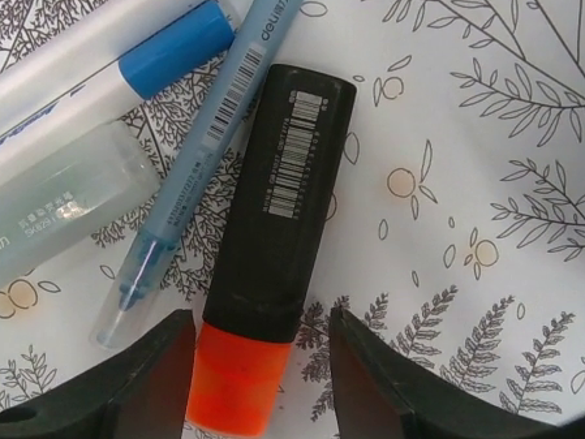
### How far from the camera would you say pixel (340, 322) is?
Options: 19.9 cm | 13.1 cm
13.1 cm

### How far from the camera would you say pixel (520, 291) is?
Options: 27.2 cm | 15.8 cm
15.8 cm

### How far from the camera would you say pixel (216, 179) is?
Options: 26.1 cm | 14.9 cm
14.9 cm

### How far from the camera would you say pixel (265, 386) is?
Options: 22.0 cm | 50.6 cm | 14.5 cm | 33.4 cm
14.5 cm

### How far from the camera would you say pixel (57, 271) is?
Options: 9.3 cm | 15.3 cm
15.3 cm

### How far from the camera would you say pixel (339, 206) is?
Options: 8.7 cm | 15.1 cm | 26.3 cm
15.1 cm

### Camera-to-pixel (474, 311) range?
Options: 30.2 cm | 15.8 cm
15.8 cm

### Can you measure pixel (520, 291) to pixel (57, 271)?
Options: 22.0 cm | 14.1 cm
14.1 cm

